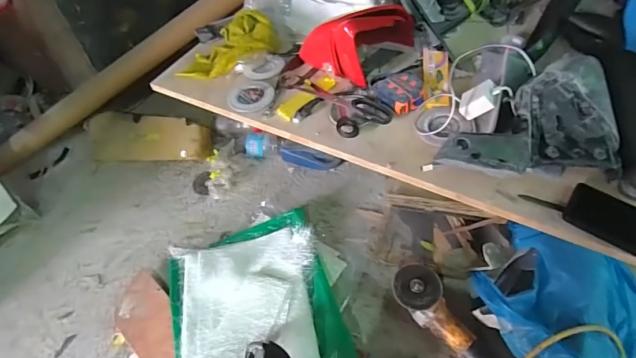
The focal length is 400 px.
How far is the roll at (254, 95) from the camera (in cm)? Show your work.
Edge pixels: (227, 98), (274, 96)
Real span ≈ 10.2 cm
Span in the image = √((274 - 227)² + (98 - 96)²) = 47 px
Distance = focal length · real span / span in the image = 400 · 10.2 / 47 = 86.8 cm
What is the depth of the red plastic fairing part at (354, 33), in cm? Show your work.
Edge pixels: (301, 45), (414, 45)
Real span ≈ 24.6 cm
Span in the image = 414 - 301 = 113 px
Distance = focal length · real span / span in the image = 400 · 24.6 / 113 = 87.1 cm
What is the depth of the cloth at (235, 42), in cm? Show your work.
Edge pixels: (178, 73), (274, 29)
Real span ≈ 24.8 cm
Span in the image = √((274 - 178)² + (73 - 29)²) = 106 px
Distance = focal length · real span / span in the image = 400 · 24.8 / 106 = 93.6 cm
